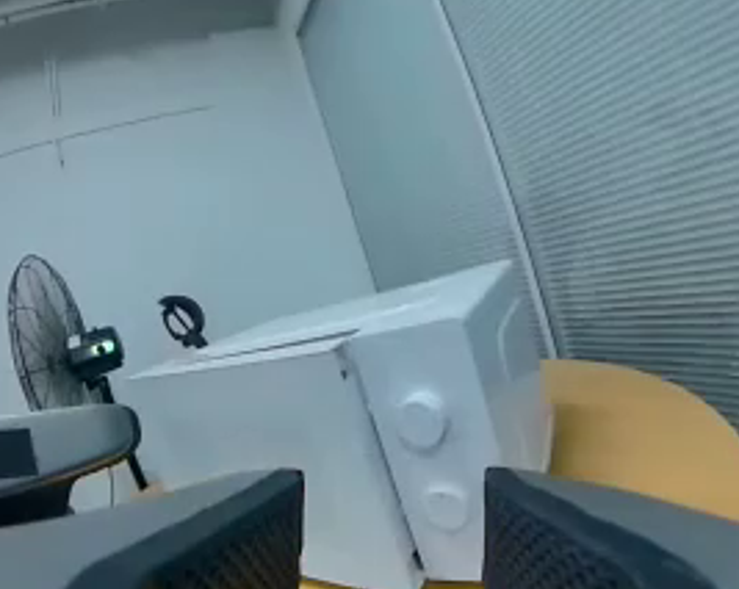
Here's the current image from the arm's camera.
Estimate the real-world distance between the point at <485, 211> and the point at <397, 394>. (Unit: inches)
38.5 inches.
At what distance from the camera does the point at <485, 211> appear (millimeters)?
1183 millimeters.
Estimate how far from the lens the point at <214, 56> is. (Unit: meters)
2.079 meters.
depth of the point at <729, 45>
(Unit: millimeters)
484 millimeters.
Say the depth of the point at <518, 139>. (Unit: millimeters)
988 millimeters.
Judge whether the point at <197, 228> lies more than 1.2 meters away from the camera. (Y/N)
Y.
